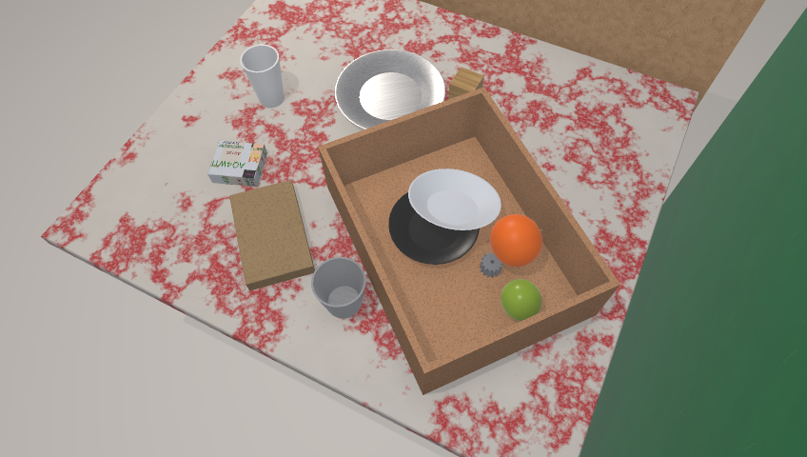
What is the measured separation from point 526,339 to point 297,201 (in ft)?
1.480

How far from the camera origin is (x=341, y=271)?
2.929 ft

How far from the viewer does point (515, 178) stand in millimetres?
969

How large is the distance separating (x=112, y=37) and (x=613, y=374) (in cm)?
223.6

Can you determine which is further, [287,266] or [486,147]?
[486,147]

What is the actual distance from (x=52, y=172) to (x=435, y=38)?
1525 mm

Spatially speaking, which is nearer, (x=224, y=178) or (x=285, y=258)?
(x=285, y=258)

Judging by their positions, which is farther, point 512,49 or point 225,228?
point 512,49

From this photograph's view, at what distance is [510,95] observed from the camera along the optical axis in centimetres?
112.1

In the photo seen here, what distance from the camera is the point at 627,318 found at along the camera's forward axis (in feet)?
4.206

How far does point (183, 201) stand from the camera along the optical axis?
1.013m

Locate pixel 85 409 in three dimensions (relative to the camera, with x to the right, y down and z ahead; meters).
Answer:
(-0.888, 0.505, 1.601)

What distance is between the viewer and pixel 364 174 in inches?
40.13

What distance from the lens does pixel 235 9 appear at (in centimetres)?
238.3

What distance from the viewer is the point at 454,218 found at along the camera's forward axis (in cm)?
93.0

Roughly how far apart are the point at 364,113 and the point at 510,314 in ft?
1.573

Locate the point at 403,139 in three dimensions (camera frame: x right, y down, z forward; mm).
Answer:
(-1, -152, 982)
